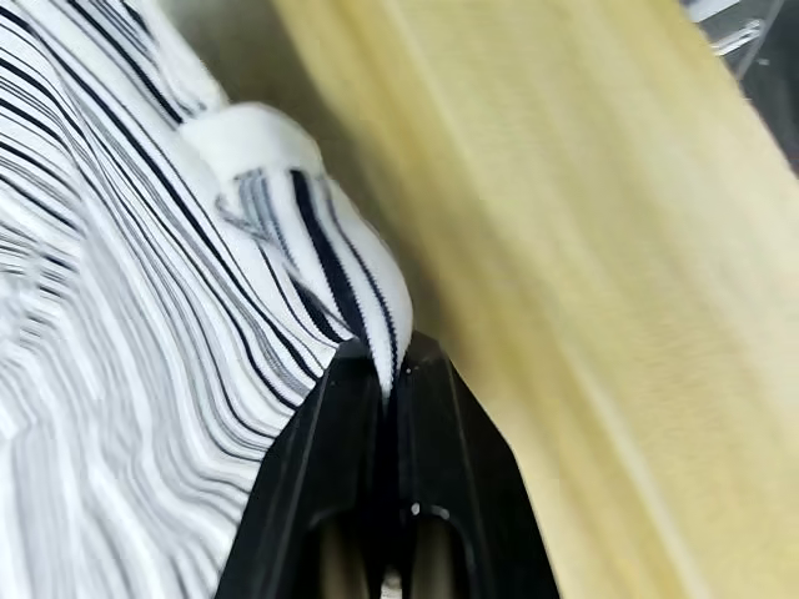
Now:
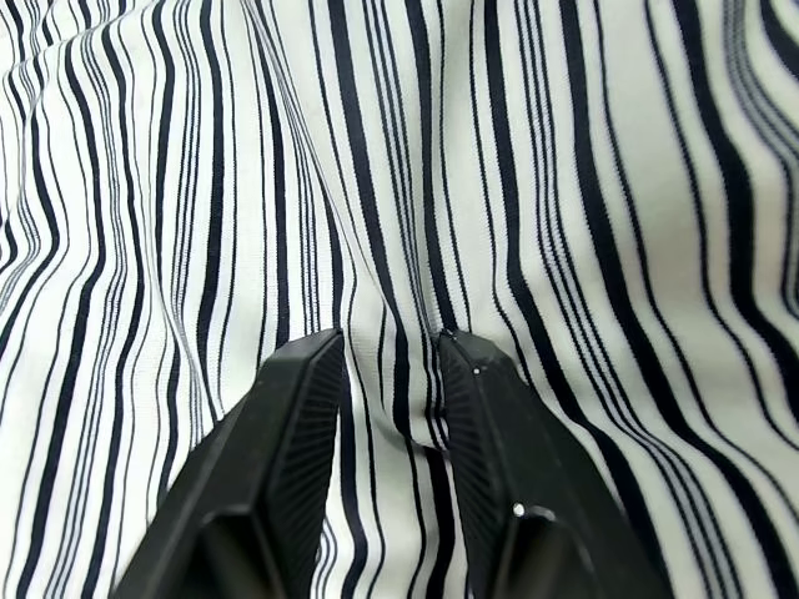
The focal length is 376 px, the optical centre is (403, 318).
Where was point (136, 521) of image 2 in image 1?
out of view
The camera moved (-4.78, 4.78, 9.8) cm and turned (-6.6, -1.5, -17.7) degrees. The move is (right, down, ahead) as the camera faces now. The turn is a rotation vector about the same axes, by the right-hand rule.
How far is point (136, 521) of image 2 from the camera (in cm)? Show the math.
Same point in image 1: out of view, so can't triangulate
Depth ≈ 11.6 cm
